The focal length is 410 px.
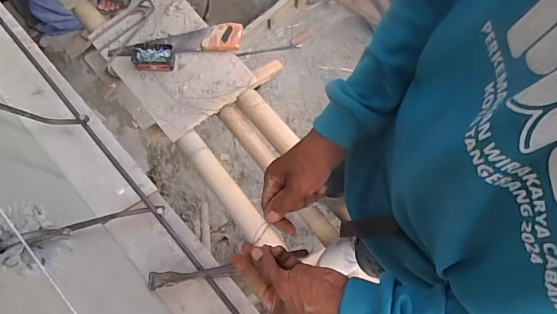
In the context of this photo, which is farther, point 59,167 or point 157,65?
point 157,65

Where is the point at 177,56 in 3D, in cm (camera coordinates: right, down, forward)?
(-35.3, -35.0, 144.6)

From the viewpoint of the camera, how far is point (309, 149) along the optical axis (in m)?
0.454

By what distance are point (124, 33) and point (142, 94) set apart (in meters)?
0.243

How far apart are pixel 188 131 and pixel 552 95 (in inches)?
49.34

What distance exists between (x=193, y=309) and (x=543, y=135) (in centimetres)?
49.6

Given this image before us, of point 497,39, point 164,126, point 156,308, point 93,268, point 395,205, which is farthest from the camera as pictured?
point 164,126

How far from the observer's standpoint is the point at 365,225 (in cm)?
52.5

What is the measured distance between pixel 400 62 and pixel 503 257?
8.01 inches

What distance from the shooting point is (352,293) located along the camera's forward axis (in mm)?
428

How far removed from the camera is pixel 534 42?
21.9cm

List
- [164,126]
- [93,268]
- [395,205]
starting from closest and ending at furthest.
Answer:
[395,205] < [93,268] < [164,126]

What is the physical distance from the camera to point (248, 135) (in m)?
1.451

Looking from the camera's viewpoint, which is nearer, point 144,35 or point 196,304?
point 196,304

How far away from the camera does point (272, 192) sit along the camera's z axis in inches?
18.86

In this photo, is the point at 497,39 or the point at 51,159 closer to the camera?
the point at 497,39

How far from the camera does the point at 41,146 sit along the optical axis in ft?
2.019

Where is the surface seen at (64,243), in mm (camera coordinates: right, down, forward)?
(-230, 93, 445)

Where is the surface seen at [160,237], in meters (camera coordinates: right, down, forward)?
(-0.175, 0.120, 0.617)

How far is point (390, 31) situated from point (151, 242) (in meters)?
0.436

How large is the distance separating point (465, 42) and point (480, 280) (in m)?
0.184

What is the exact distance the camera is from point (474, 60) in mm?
289

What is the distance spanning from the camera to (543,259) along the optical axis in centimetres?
25.1
